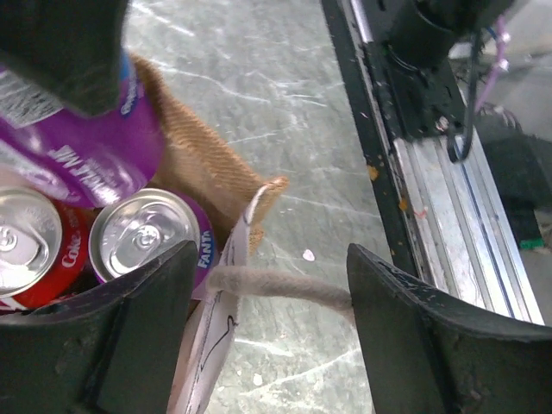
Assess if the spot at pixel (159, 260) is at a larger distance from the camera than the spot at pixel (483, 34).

no

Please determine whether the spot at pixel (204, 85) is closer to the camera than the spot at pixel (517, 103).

yes

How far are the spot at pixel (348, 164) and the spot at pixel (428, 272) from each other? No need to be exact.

Roughly 121 millimetres.

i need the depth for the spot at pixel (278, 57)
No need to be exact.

Maybe 336 millimetres.

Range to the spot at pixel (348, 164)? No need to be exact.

314 millimetres or so.

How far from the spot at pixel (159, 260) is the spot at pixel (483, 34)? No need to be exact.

About 295 millimetres apart.

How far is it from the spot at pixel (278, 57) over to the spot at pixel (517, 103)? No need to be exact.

~793 millimetres

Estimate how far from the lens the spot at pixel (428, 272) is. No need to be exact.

I'd say 300 millimetres.

